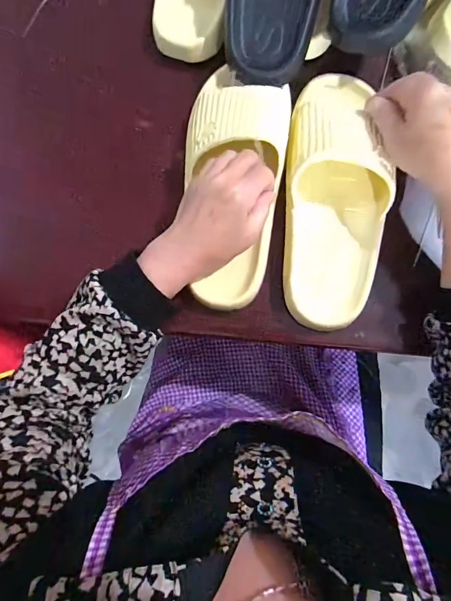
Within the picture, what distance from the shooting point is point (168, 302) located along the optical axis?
617 millimetres

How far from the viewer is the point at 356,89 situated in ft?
1.242

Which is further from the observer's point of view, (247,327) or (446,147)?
(247,327)

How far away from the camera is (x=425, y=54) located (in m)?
0.390

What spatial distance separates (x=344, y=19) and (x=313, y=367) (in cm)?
46.2

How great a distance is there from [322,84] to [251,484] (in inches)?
15.46

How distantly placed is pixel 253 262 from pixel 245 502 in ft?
0.704

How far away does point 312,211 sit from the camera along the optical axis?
14.07 inches

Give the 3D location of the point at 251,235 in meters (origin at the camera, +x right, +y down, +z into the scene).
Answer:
(0.025, -0.062, 0.349)

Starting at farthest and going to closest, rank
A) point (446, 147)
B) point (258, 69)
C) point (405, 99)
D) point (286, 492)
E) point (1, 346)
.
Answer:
point (1, 346), point (258, 69), point (405, 99), point (446, 147), point (286, 492)

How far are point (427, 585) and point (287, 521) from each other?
85mm

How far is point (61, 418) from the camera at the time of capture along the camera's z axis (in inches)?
12.84

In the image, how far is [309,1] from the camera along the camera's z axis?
0.360 m

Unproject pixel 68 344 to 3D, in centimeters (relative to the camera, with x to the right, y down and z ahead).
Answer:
(-14.1, 3.9, 33.0)

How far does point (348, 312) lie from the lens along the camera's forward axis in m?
0.359

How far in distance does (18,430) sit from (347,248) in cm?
33.0

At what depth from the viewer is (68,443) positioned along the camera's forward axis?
1.054 feet

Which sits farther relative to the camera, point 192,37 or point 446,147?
point 192,37

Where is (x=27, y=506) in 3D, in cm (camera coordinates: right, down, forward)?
(-13.2, 13.7, 24.5)

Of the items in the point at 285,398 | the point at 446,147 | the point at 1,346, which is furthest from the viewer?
the point at 285,398

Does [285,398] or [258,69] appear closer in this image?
[258,69]

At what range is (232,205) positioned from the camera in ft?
1.018

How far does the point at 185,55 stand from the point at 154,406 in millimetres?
485
